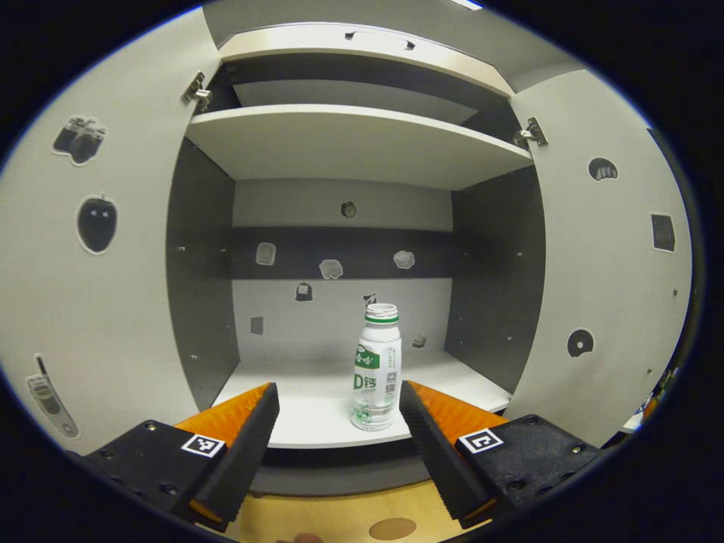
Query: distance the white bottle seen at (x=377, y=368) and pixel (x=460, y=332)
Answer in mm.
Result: Roughly 342 mm in a straight line.
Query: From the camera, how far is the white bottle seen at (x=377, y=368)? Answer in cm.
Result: Roughly 24.3 cm.
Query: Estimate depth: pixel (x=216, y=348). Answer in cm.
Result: About 32.8 cm from the camera.
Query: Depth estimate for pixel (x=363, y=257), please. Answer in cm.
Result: I'd say 50.2 cm.
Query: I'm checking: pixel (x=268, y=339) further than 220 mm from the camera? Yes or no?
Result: yes
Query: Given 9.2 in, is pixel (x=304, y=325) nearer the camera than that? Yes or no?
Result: no
